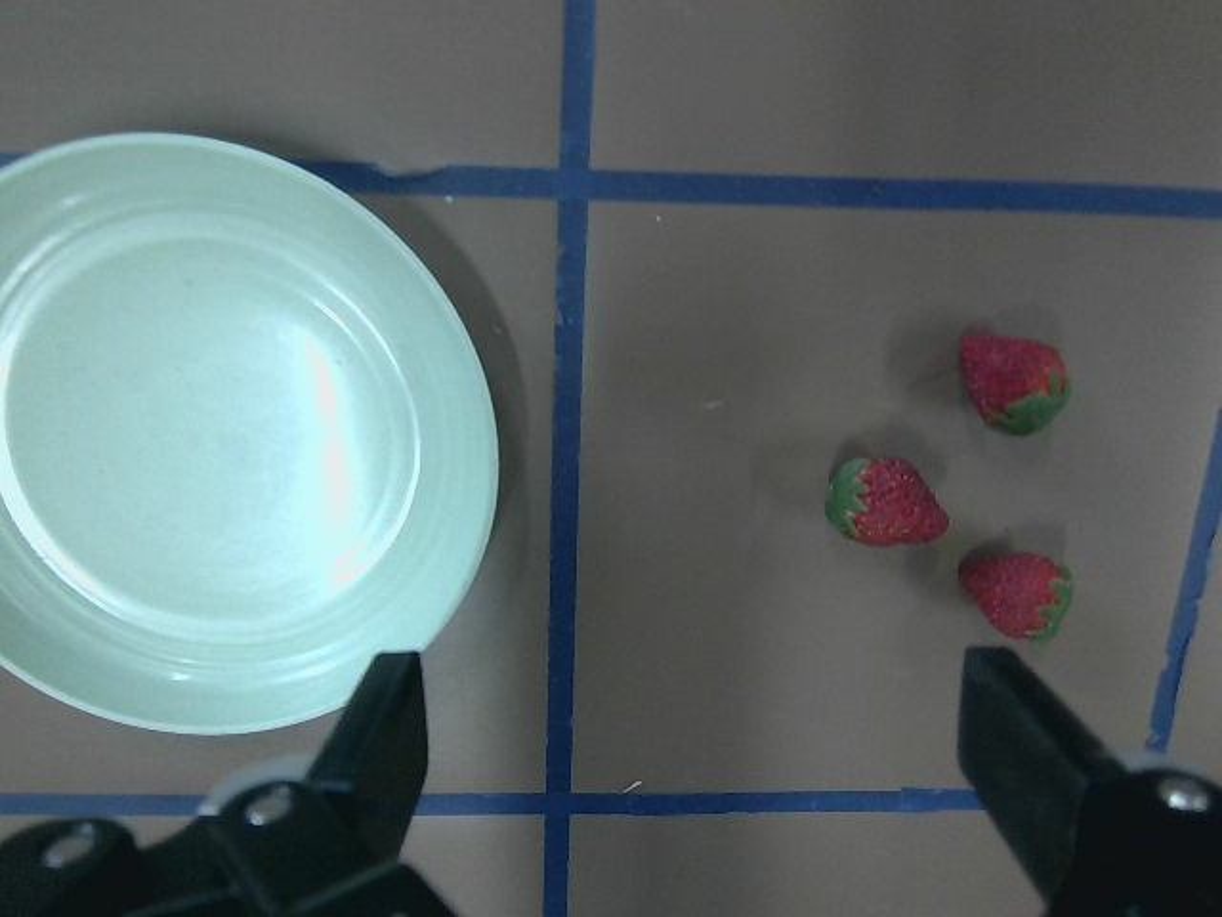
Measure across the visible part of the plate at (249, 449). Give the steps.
Physical size: about 19.1 cm
Edges: (248, 149), (248, 730)
Size in pixels = 730 - 149 = 581 px
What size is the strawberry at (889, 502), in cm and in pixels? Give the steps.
Physical size: about 3.5 cm
Edges: (827, 502), (936, 502)
Size in pixels = 936 - 827 = 109 px
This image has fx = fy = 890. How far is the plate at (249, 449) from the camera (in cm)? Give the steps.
Distance from the camera = focal length * physical size / size in pixels = 890 * 19.1 / 581 = 29.3 cm
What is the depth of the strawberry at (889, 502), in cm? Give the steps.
Distance from the camera = focal length * physical size / size in pixels = 890 * 3.5 / 109 = 28.6 cm
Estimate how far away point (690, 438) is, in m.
0.31
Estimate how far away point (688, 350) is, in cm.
30.2
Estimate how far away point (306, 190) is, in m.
0.27
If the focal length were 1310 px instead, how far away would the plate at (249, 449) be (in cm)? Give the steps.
Distance from the camera = focal length * physical size / size in pixels = 1310 * 19.1 / 581 = 43.1 cm
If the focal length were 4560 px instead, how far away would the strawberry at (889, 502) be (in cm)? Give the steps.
Distance from the camera = focal length * physical size / size in pixels = 4560 * 3.5 / 109 = 146.4 cm
